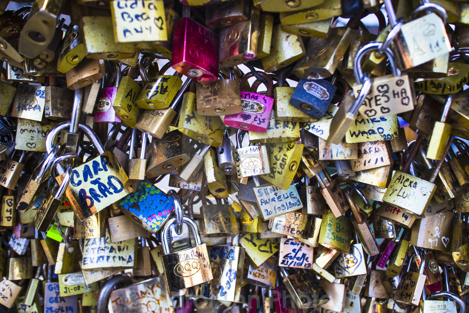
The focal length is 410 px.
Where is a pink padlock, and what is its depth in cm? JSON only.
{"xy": [195, 51], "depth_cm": 30.3}
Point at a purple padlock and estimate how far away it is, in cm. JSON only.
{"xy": [253, 107], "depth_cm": 34.0}
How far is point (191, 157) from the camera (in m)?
0.378
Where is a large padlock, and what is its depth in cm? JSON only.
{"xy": [91, 178], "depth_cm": 35.7}
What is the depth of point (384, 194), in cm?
36.3
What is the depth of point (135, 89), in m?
0.350
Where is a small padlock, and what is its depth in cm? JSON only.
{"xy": [184, 259], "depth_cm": 37.6}
